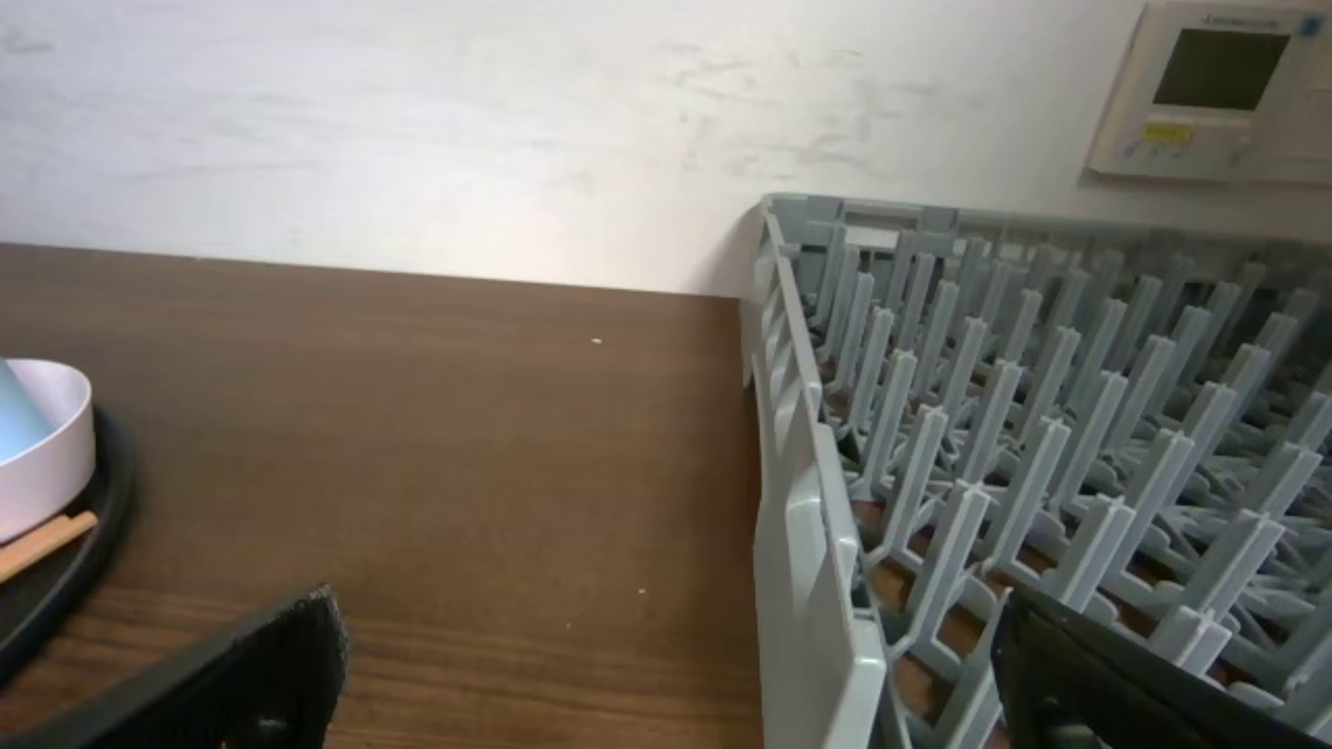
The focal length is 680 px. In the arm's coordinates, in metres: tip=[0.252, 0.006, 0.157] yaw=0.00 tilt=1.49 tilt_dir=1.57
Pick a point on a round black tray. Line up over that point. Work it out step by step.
Round black tray: pixel (48, 589)
Where the gripper would land: below the image
Offset right in the image ≈ -0.257 m
Offset up in the image ≈ 0.138 m
Image right, in the arm's axes = (cos(yaw), sin(yaw)) = (cos(0.00), sin(0.00)) = (1.000, 0.000)
Image up, in the arm's axes = (-sin(yaw), cos(yaw)) = (0.000, 1.000)
Move = offset right × image right + offset up × image up = -0.257 × (1.000, 0.000) + 0.138 × (0.000, 1.000) = (-0.257, 0.138) m
Target = tip + move = (0.252, 0.006) + (-0.257, 0.138) = (-0.005, 0.144) m
Distance to move = √((-0.257)² + 0.138²) = 0.292 m
Already lined up (within 0.02 m)? 0.292 ≥ 0.02, so no
